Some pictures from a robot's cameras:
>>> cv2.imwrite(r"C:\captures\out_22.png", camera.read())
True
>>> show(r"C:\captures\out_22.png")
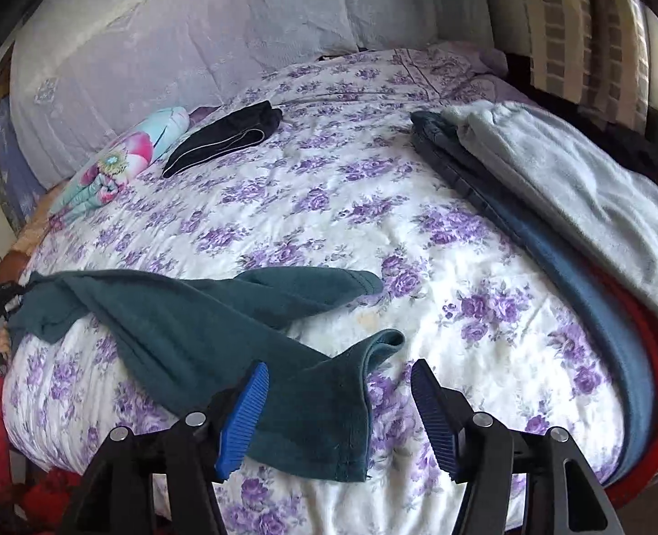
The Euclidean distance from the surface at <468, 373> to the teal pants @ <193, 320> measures 18.9cm.
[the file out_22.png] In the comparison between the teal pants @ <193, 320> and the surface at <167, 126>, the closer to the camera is the teal pants @ <193, 320>.
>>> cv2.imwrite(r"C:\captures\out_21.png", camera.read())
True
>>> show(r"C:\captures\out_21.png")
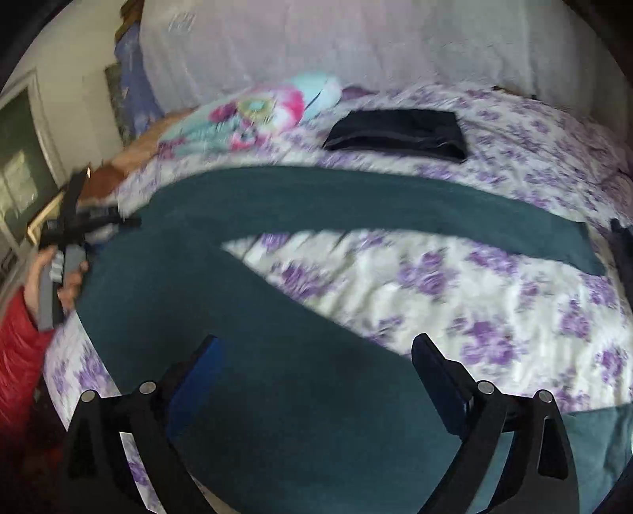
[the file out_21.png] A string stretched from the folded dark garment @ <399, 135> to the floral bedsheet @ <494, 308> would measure 32.7cm.
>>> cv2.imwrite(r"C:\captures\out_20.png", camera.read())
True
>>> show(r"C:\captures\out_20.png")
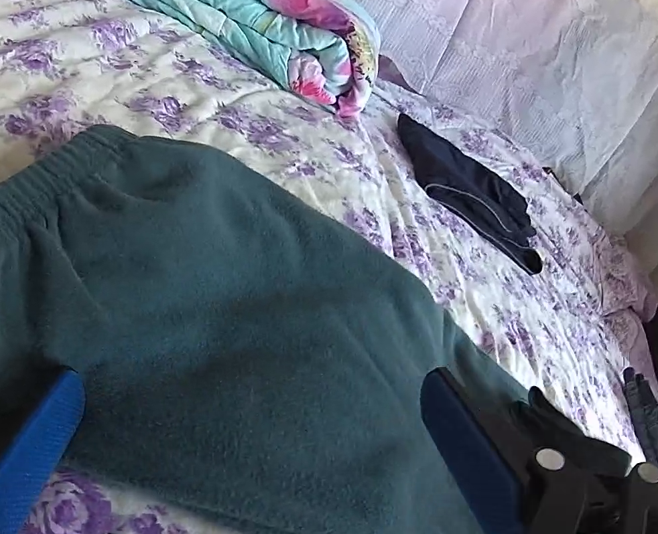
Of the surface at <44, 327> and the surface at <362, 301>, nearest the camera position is the surface at <44, 327>.
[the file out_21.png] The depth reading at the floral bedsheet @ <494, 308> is 15.0cm.
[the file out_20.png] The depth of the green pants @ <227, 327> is 13.2cm.
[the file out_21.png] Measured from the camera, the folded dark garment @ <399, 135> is 35.1cm away.
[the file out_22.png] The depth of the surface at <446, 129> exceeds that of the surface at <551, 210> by 12.4cm.
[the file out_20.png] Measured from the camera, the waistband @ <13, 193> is 9.7cm away.
